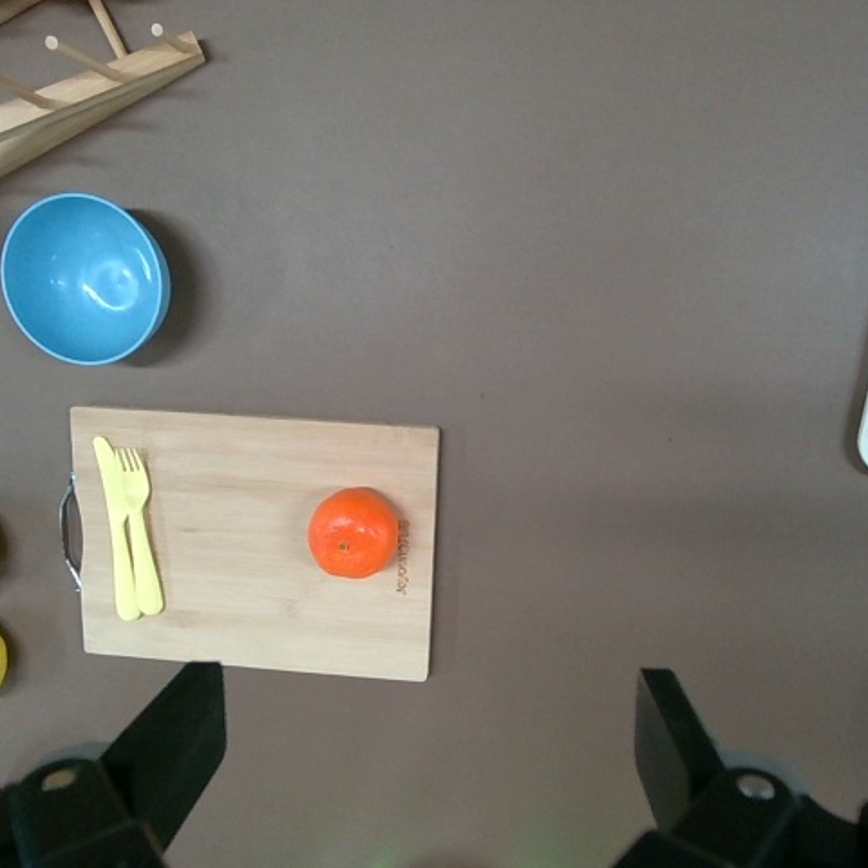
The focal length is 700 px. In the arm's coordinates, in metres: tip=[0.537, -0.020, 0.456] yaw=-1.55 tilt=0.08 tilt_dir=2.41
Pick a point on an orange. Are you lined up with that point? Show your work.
Orange: at (355, 519)
Where the gripper would land: (492, 437)
Error right in the picture: about -0.110 m
Error up in the picture: about -0.058 m
Picture right, in the arm's axes = (cos(yaw), sin(yaw)) = (cos(-1.55), sin(-1.55)) = (0.021, -1.000)
Picture up, in the arm's axes = (-sin(yaw), cos(yaw)) = (1.000, 0.021)
Move = error right * picture right + error up * picture up = -0.110 * (0.021, -1.000) + (-0.058) * (1.000, 0.021) = (-0.060, 0.109) m
Goal = tip + move = (0.537, -0.020) + (-0.060, 0.109) = (0.477, 0.089) m
Distance to move = sqrt((-0.060)^2 + 0.109^2) = 0.124 m
Lined up (within 0.02 m)? 0.124 >= 0.02, so no
